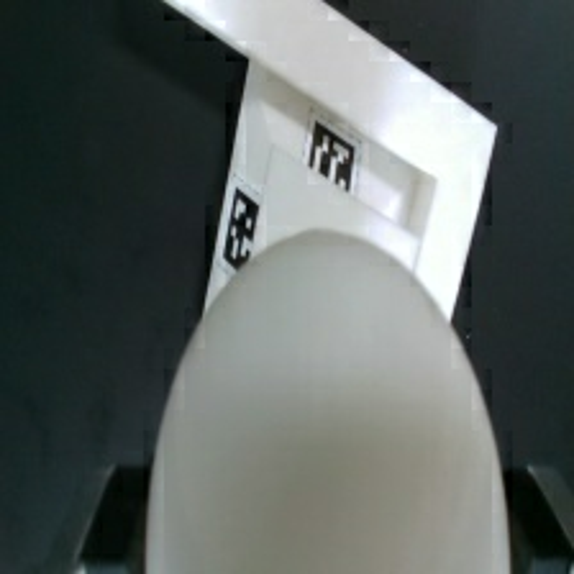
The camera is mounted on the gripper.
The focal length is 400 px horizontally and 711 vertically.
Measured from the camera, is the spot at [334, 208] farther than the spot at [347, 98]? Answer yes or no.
No.

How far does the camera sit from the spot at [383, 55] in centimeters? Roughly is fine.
17 cm.

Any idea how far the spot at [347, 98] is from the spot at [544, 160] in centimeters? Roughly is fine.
11 cm.

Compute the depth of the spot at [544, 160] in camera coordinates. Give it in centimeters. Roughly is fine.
21 cm.

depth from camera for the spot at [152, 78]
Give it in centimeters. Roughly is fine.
19 cm.

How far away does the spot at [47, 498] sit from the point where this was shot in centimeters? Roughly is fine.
21 cm.

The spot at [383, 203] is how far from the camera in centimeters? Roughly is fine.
19 cm.

